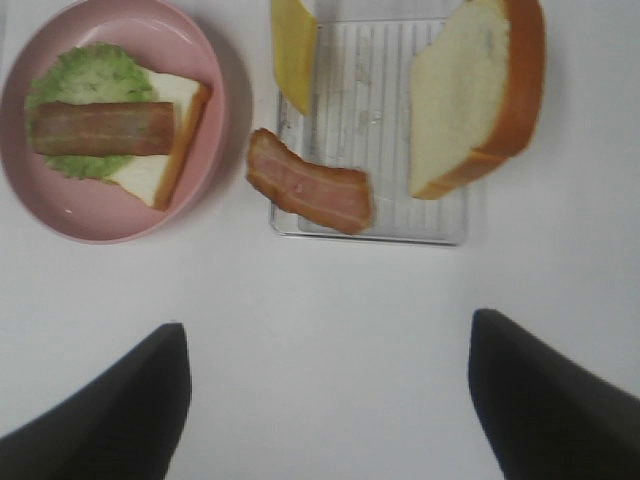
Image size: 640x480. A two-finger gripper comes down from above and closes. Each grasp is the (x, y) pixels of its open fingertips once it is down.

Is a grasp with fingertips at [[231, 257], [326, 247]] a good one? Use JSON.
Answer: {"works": false, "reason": "misses"}

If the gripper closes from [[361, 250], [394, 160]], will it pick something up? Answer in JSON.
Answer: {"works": false, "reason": "slips"}

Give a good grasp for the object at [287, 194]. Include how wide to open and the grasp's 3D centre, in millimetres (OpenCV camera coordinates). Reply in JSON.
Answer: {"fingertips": [[264, 211], [292, 130]], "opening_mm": 58, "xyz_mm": [-28, -34, 339]}

